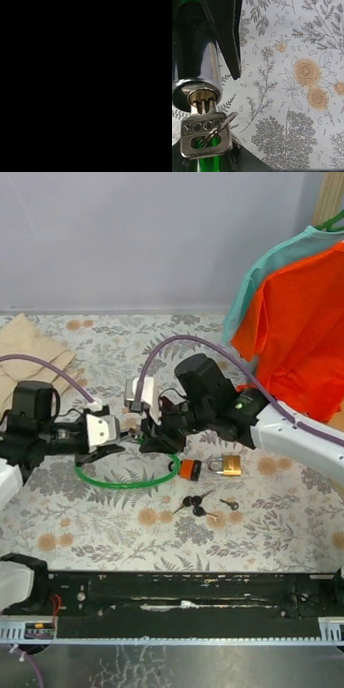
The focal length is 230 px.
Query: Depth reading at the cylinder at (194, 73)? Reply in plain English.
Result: The image puts the cylinder at (194, 73) at a depth of 85 mm.
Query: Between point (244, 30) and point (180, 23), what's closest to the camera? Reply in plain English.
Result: When point (244, 30) and point (180, 23) are compared by distance to the camera, the closer is point (180, 23).
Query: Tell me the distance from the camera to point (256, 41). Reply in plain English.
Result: The camera sees point (256, 41) at a depth of 352 mm.
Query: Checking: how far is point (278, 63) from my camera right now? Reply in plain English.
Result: Measured from the camera, point (278, 63) is 352 mm away.
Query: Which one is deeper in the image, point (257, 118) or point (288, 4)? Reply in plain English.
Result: From the camera's viewpoint, the farther of point (288, 4) and point (257, 118) is point (288, 4).
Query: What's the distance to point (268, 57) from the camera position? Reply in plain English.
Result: Measured from the camera, point (268, 57) is 351 mm away.
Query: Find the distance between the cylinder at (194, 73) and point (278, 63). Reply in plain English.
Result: A straight line from the cylinder at (194, 73) to point (278, 63) would be 273 mm long.
